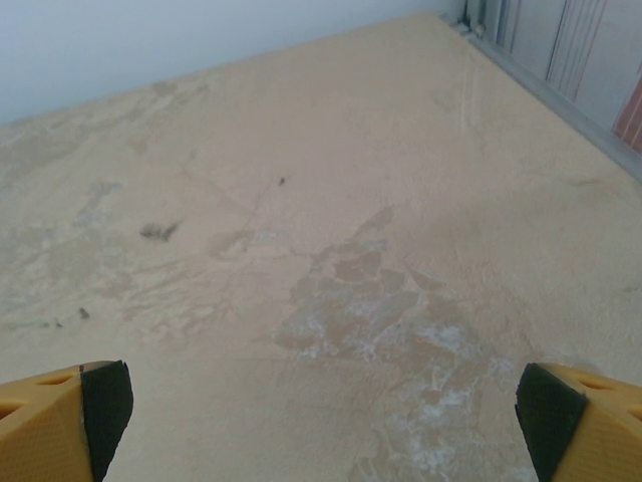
Of the two, the point at (274,392) and the point at (243,248), which one is farther back? Answer: The point at (243,248).
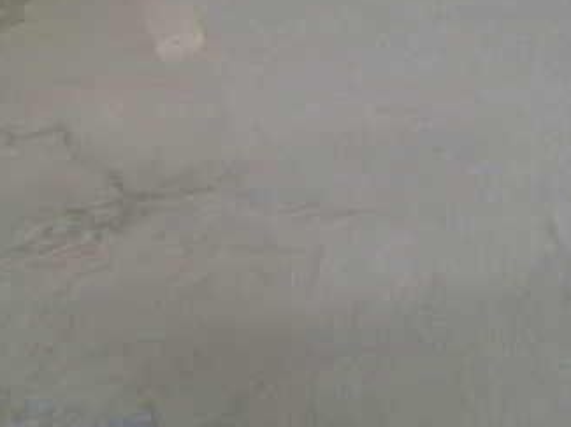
Of the two, the point at (167,115) and the point at (570,296), which one is farther back? Answer: The point at (167,115).
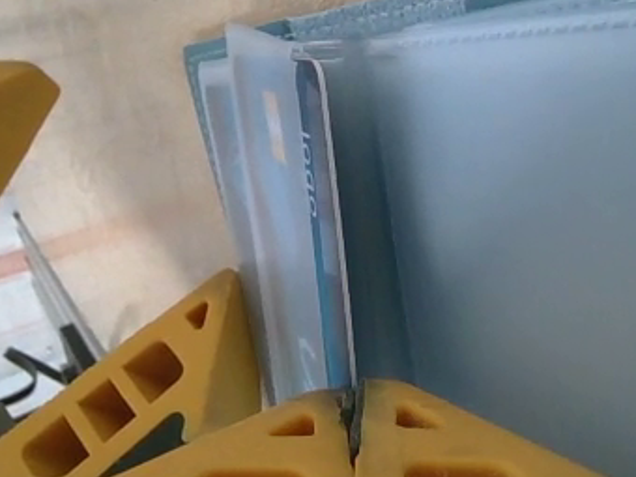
Of the two, the point at (360,255) and the point at (567,367), which one is farther back? Answer: The point at (360,255).
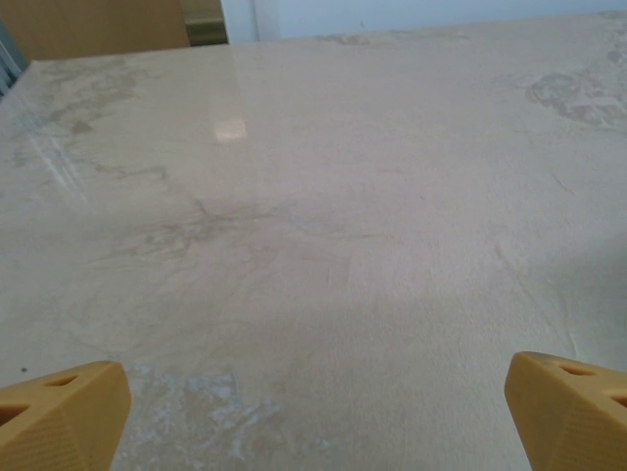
Of the two, the point at (195,132) and the point at (268,216), which one is farther back? Answer: The point at (195,132).
